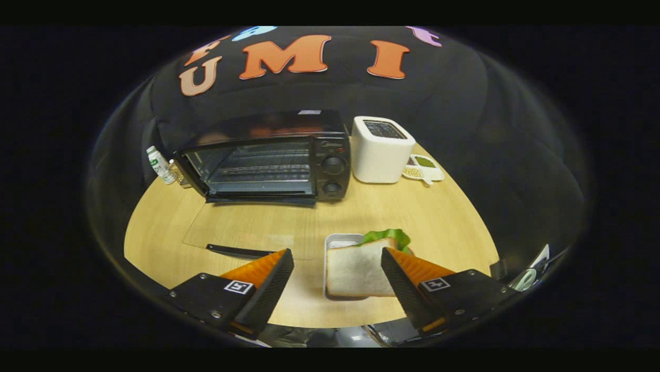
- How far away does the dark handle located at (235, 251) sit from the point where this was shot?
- roughly 27.6 cm
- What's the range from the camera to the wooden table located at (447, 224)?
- roughly 35.7 cm
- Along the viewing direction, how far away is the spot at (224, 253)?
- roughly 27.5 cm
